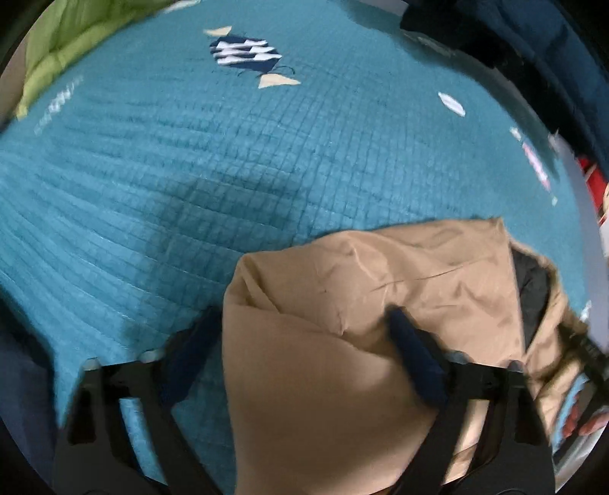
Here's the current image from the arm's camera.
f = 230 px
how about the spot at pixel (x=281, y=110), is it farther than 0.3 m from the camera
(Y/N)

N.

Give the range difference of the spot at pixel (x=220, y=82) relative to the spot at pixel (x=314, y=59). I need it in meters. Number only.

-0.03

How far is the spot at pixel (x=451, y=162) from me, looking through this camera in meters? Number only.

0.18

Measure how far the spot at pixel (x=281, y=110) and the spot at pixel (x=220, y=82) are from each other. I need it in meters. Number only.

0.07

